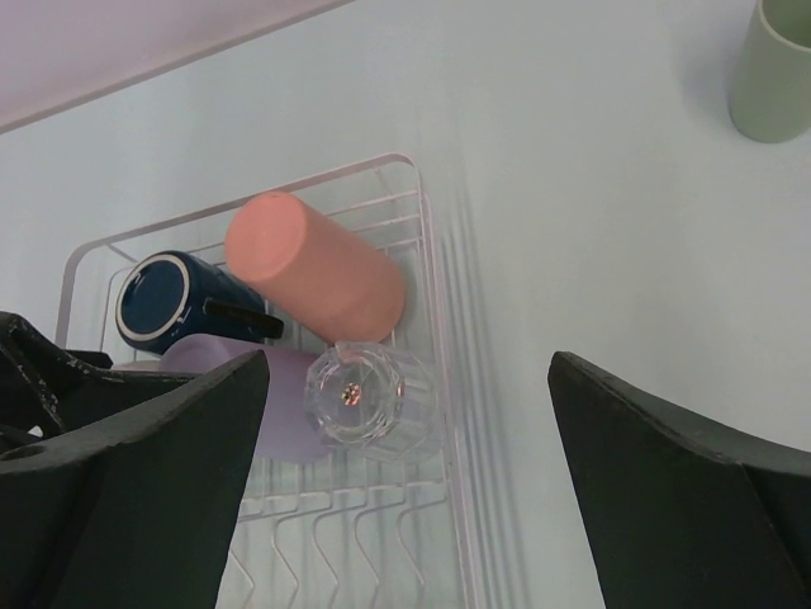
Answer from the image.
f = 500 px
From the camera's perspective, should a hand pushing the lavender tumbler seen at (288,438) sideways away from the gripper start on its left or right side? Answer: right
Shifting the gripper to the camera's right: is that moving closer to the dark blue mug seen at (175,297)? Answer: no
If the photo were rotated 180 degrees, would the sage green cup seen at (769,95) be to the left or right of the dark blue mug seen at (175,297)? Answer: left
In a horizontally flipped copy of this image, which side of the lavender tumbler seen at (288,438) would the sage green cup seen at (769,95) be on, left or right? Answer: left
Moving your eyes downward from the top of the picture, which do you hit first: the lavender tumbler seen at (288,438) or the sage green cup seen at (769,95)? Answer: the sage green cup
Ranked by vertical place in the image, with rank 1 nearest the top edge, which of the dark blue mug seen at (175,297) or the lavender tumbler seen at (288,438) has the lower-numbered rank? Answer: the dark blue mug
